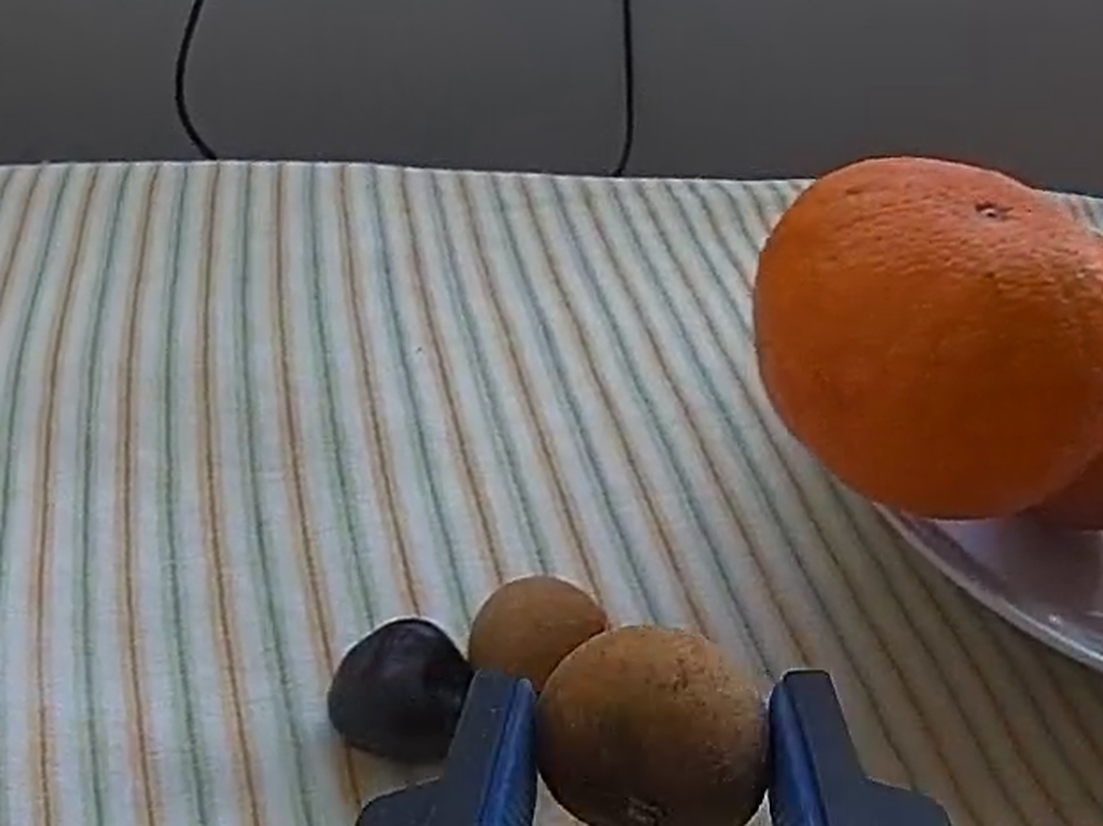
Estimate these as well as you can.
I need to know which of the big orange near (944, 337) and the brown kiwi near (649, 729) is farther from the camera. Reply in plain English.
Probably the big orange.
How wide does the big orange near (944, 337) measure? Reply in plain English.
Probably around 7.1 cm.
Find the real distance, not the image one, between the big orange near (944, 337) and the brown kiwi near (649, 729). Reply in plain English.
Roughly 8.9 cm in a straight line.
